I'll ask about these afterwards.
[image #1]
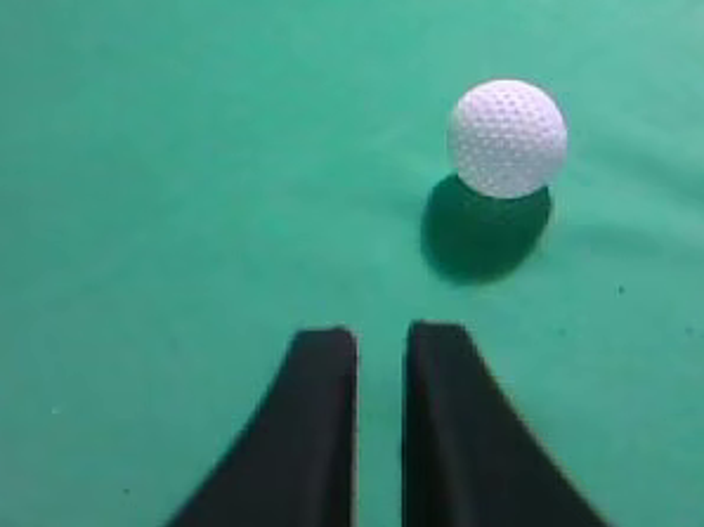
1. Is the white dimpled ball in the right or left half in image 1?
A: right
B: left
A: right
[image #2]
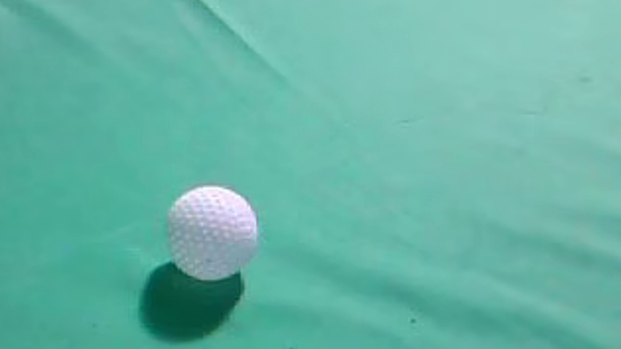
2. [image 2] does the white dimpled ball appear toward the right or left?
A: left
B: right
A: left
